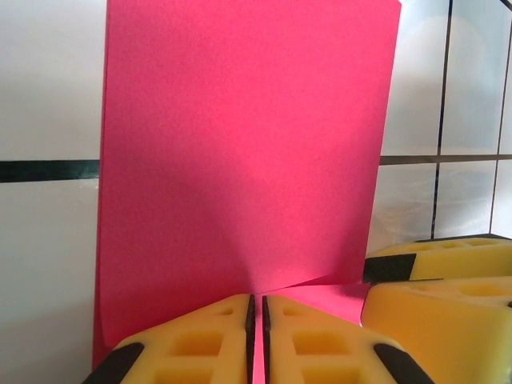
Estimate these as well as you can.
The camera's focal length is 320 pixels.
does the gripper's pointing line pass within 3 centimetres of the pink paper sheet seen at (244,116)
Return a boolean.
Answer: False
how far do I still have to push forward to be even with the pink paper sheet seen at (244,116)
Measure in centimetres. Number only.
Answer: 1.9
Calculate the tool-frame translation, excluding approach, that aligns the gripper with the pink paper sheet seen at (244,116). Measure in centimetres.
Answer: left: 0.4, then up: 5.3
